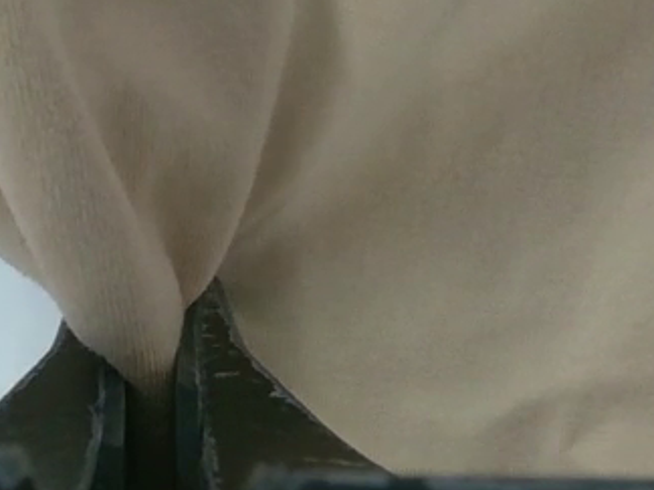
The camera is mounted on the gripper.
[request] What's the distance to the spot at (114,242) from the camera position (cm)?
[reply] It's about 10.0 cm away.
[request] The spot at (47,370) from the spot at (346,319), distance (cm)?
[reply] Around 9.1 cm.
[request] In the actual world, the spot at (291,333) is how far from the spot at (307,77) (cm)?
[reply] About 5.4 cm apart.
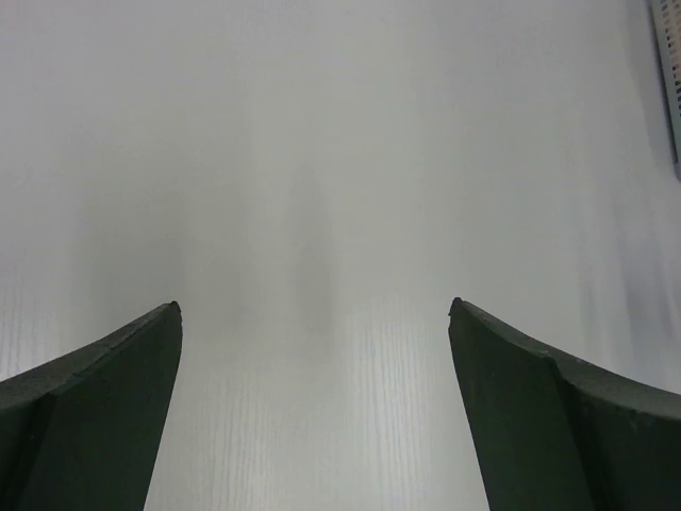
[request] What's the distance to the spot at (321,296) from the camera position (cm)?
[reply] It's about 31.3 cm away.
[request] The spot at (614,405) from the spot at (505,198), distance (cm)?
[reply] Around 37.3 cm.
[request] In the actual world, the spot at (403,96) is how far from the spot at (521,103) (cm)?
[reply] About 14.6 cm apart.
